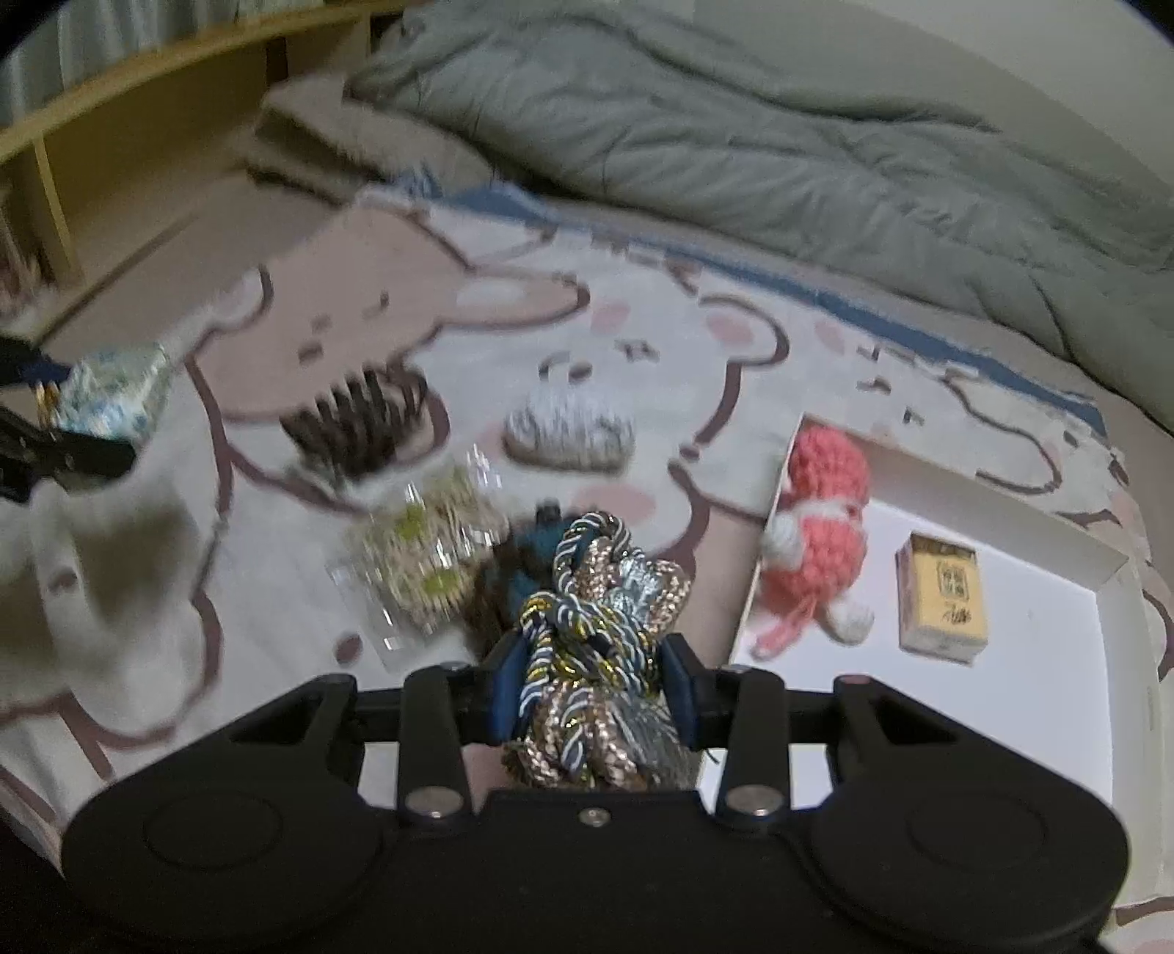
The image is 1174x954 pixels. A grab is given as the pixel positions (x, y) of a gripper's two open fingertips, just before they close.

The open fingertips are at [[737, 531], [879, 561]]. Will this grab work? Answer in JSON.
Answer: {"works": true}

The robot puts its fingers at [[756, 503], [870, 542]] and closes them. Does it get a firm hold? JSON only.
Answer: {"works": true}

